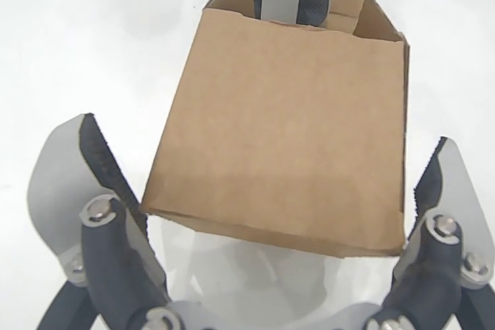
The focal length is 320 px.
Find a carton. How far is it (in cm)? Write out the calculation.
Location: (283, 126)
Edges: (177, 88), (406, 132)
Apparent size = √((406 − 177)² + (132 − 88)²) = 233 px
Real size ≈ 8.5 cm
Depth = focal length × real size / apparent size = 320 × 8.5 / 233 = 11.7 cm
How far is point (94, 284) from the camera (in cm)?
6.7
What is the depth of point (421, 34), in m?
0.224
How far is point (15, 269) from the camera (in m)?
0.154
